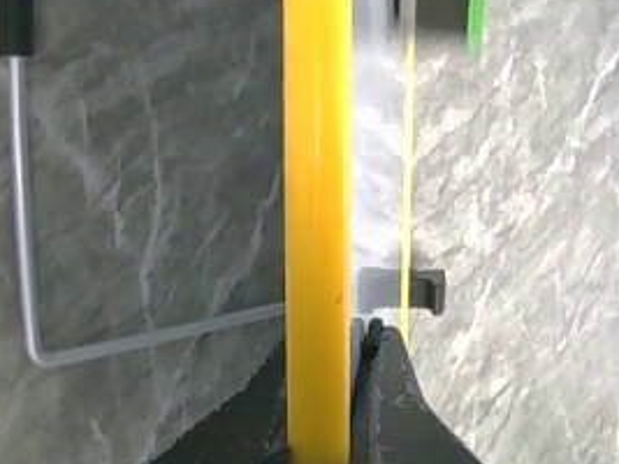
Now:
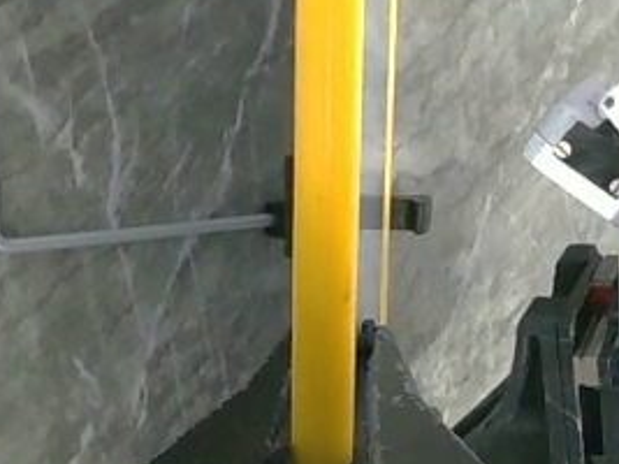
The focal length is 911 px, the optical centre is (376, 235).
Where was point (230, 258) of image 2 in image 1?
[249, 329]
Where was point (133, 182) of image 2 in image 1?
[168, 247]
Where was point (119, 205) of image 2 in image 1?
[152, 269]
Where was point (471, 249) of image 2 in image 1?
[468, 330]
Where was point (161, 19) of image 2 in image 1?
[214, 89]
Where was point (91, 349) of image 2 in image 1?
[108, 411]
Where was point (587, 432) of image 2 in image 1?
out of view
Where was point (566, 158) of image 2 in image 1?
moved
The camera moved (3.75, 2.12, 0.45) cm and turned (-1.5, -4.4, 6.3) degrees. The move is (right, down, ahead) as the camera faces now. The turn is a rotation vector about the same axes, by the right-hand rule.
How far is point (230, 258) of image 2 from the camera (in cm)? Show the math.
In image 1: (249, 329)
Lens distortion: small
Corrected for the turn = (249, 329) rotated by (1.5, 4.4, -6.3) degrees = (329, 314)
Parallax in x = 329 − 230 = 99 px
Pixels from centre = 329 − 376 = -47 px
Depth = (focal length × move right − pixels from centre × move ahead) / parallax = (911 × 3.75 − (-47) × 0.45) / 99 = (3416.25 − (-21.15)) / 99 = 3437.4 / 99 = 34.7 cm
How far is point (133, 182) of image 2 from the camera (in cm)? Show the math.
In image 1: (168, 247)
Lens distortion: small
Corrected for the turn = (168, 247) rotated by (1.5, 4.4, -6.3) degrees = (242, 242)
Parallax in x = 242 − 133 = 109 px
Pixels from centre = 242 − 376 = -134 px
Depth = (focal length × move right − pixels from centre × move ahead) / parallax = (911 × 3.75 − (-134) × 0.45) / 109 = (3416.25 − (-60.3)) / 109 = 3476.55 / 109 = 31.9 cm
